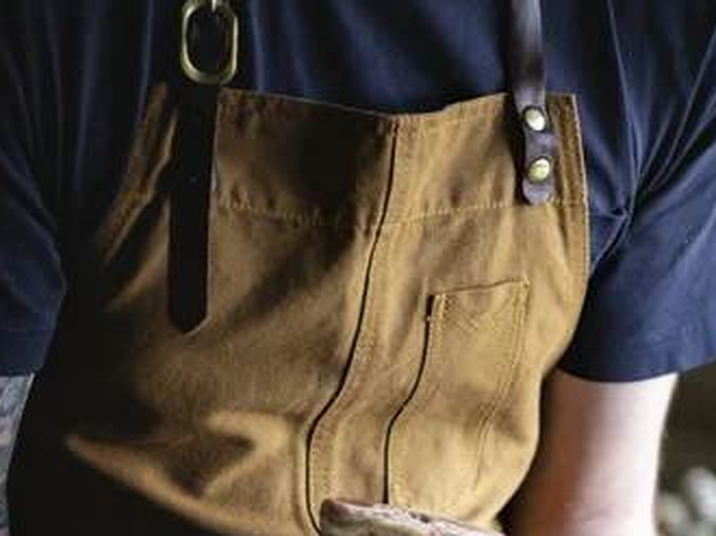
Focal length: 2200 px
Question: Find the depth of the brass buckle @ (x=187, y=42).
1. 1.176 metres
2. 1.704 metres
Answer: 1

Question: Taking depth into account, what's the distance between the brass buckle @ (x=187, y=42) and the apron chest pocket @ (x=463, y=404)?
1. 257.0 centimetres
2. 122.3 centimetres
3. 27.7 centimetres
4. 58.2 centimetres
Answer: 3

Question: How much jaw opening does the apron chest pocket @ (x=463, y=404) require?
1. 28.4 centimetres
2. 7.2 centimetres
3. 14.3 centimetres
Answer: 2

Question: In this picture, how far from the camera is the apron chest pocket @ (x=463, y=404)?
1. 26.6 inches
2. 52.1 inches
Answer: 2

